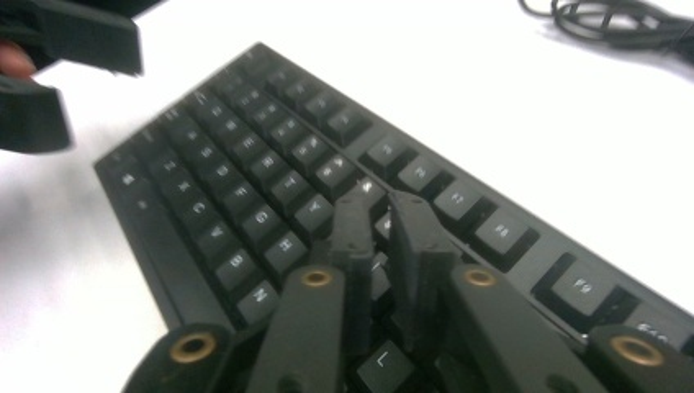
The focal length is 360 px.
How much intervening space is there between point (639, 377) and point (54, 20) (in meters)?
0.227

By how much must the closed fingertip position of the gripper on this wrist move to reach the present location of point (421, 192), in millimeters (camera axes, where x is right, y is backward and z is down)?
(20, -26, -8)

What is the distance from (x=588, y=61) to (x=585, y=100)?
3.0 cm

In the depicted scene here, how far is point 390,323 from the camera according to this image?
0.364 feet

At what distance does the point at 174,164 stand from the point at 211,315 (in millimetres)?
88

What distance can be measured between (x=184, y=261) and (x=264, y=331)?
0.333ft

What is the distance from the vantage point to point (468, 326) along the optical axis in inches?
2.38

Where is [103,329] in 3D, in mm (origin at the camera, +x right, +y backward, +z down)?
(-112, -162, 61)

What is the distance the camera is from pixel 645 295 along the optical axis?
102mm

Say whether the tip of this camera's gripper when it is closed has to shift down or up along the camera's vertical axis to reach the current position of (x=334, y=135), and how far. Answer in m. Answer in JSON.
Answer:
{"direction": "up", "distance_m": 0.035}

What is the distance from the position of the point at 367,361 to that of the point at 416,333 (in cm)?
3.7

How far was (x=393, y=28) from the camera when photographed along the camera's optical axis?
0.239 meters

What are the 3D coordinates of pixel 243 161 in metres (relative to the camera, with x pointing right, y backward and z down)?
(-0.050, -0.173, -0.017)

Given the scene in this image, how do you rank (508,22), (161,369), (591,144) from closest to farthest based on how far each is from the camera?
(161,369) → (591,144) → (508,22)

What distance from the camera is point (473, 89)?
7.58 inches

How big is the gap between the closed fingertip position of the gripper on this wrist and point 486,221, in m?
0.042

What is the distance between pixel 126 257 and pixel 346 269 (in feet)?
0.518

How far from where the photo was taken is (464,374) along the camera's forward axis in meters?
0.067

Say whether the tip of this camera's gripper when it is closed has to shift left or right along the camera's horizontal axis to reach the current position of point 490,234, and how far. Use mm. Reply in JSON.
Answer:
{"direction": "right", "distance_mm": 40}

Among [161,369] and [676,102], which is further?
[676,102]

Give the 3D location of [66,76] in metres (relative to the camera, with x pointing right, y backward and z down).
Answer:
(-0.245, -0.309, -0.105)

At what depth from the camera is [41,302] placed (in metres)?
0.180

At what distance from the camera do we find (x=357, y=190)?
0.478 feet

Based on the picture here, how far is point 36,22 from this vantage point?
6.28 inches

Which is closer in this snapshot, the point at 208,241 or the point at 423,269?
the point at 423,269

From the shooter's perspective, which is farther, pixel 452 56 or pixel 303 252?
pixel 452 56

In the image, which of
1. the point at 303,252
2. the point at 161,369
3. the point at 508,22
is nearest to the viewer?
the point at 161,369
